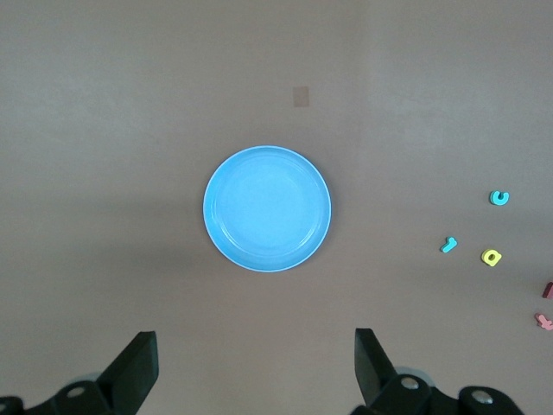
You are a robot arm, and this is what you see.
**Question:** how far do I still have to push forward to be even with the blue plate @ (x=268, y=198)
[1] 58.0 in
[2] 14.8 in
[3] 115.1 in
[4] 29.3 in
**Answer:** [2] 14.8 in

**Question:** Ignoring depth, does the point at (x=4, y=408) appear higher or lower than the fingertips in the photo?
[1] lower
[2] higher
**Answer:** [1] lower

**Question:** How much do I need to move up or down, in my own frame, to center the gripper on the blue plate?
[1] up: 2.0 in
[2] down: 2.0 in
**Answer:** [1] up: 2.0 in

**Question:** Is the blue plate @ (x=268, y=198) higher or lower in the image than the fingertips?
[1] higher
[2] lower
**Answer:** [1] higher

